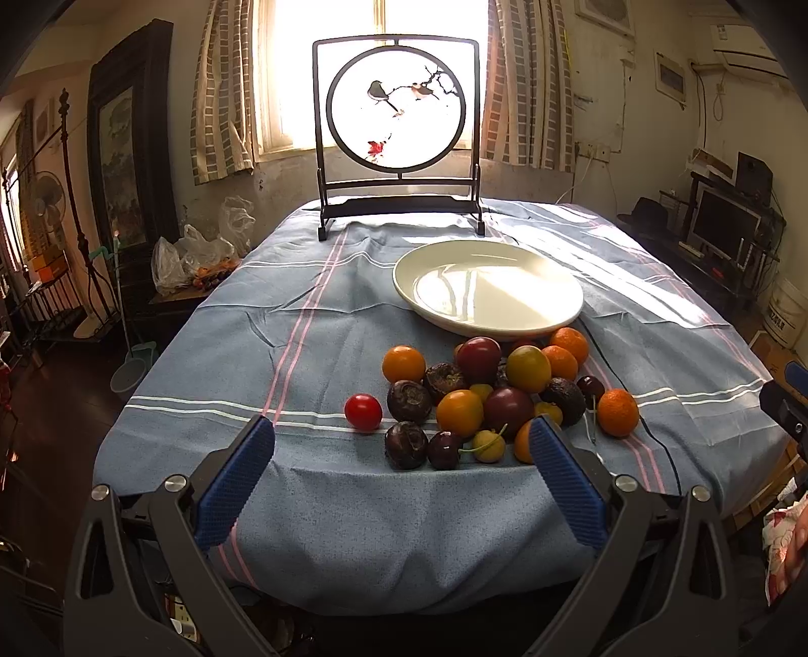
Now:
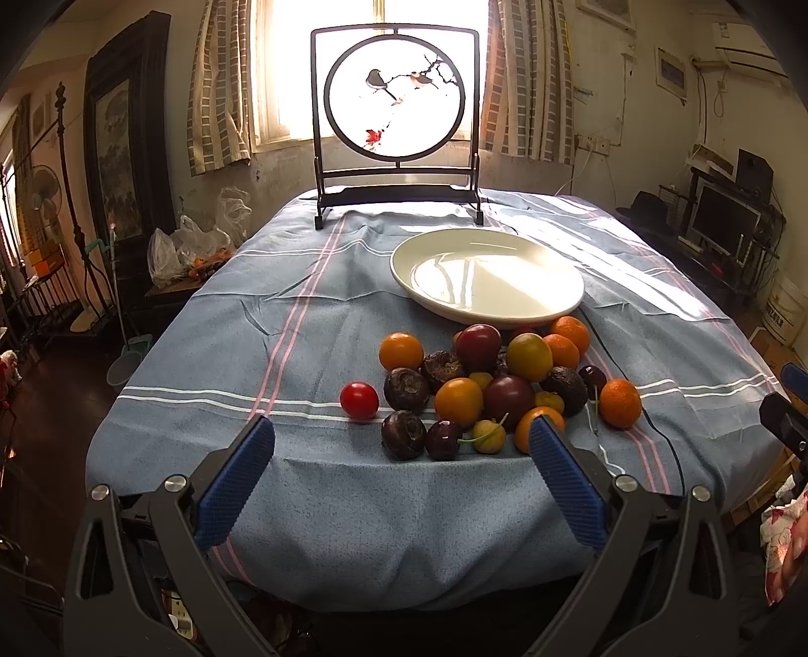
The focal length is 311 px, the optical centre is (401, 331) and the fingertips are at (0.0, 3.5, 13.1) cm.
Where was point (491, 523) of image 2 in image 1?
[491, 529]
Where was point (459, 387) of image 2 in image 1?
[460, 398]
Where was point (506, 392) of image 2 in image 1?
[505, 403]
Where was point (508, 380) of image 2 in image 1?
[507, 392]
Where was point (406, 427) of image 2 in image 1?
[408, 437]
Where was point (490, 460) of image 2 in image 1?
[490, 469]
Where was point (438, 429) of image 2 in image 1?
[439, 440]
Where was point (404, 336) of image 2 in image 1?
[406, 349]
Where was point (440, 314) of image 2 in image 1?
[442, 326]
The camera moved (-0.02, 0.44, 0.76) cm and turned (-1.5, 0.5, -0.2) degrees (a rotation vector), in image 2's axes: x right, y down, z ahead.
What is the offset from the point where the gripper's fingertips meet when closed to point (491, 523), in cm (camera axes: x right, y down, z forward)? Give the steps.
Same point in image 1: (491, 529)
Lens distortion: too large to triangulate
Estimated depth ≈ 15.4 cm
Right of the camera ≈ 5.4 cm
Down from the camera ≈ 11.4 cm
From the fingertips = (right, down, depth) - fingertips = (5.4, 11.4, 15.4) - (0.0, 3.5, 13.1) = (5.4, 7.9, 2.3) cm
Between the fingers? no
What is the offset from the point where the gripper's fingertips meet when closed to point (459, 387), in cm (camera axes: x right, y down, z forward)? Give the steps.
Same point in image 1: (460, 398)
Lens distortion: small
With the camera's turn undone = (460, 398) rotated by (1.5, -0.5, 0.2) degrees = (457, 390)
Shift in y = 390 - 387 = 3 px, too small to triangulate
Estimated depth ≈ 22.9 cm
Right of the camera ≈ 4.4 cm
Down from the camera ≈ 4.2 cm
From the fingertips = (right, down, depth) - fingertips = (4.4, 4.2, 22.9) - (0.0, 3.5, 13.1) = (4.4, 0.7, 9.8) cm
Between the fingers? no
